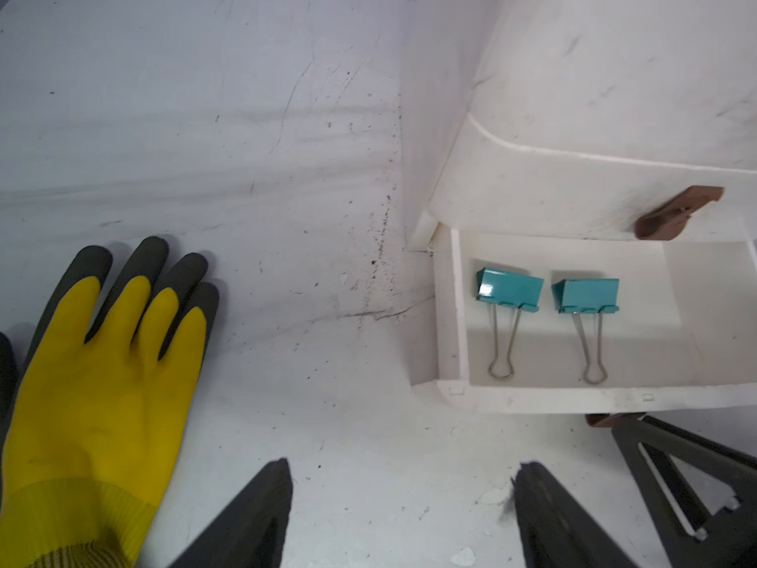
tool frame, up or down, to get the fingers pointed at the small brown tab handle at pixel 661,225 To aim directly at the small brown tab handle at pixel 661,225, the end effector must shift, in its own frame, up.
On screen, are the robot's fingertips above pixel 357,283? No.
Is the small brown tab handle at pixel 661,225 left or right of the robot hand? I'd say right.
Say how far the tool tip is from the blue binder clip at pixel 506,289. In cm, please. 20.2 cm from the fingertips.
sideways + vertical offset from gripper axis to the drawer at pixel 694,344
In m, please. To line the gripper up with the drawer at pixel 694,344 in its own frame, it should move 0.258 m to the right and 0.088 m down.
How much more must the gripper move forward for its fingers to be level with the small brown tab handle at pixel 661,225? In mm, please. The small brown tab handle at pixel 661,225: 125 mm.
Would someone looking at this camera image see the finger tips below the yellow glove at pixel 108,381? Yes.
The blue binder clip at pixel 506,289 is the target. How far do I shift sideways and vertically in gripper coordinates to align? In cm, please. Aligning the claw with the blue binder clip at pixel 506,289 in the gripper's own frame takes 8.0 cm to the right and 3.4 cm down.
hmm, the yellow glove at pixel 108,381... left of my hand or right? Left, that's it.
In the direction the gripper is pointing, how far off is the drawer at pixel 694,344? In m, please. Around 0.186 m forward.
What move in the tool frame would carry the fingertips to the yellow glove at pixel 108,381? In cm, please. Measured from the fingertips in the gripper frame, the yellow glove at pixel 108,381 lies 18.6 cm to the left, 5.1 cm down and 9.8 cm forward.
